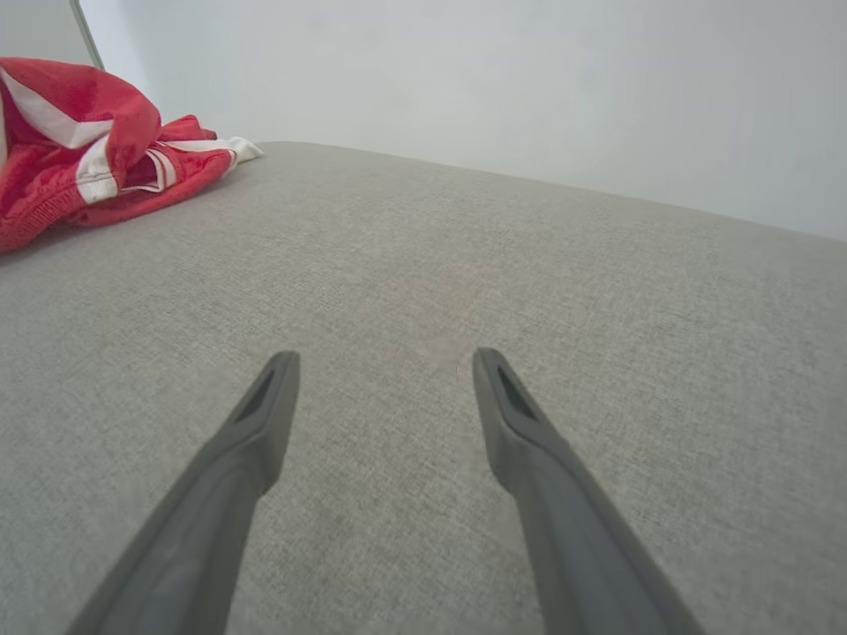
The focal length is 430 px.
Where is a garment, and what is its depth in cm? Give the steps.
Pixel: (57, 150)
Endpoints: (48, 60), (97, 226)
Apparent span = √((97 − 48)² + (226 − 60)²) = 173 px
Real span ≈ 12.4 cm
Depth = focal length × real span / apparent span = 430 × 12.4 / 173 = 30.8 cm
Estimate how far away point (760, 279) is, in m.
0.22
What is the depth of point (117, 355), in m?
0.22
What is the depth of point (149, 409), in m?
0.19
